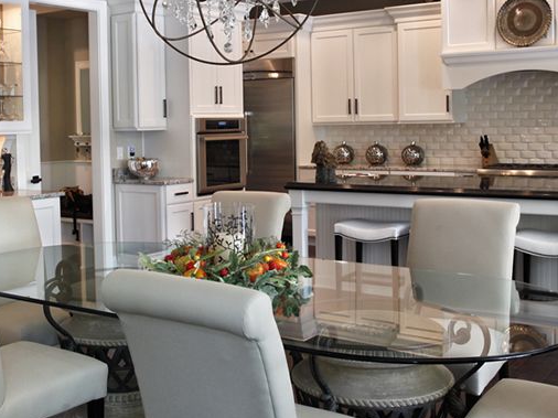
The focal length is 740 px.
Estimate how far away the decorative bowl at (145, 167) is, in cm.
612.5
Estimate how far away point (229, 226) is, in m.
2.561
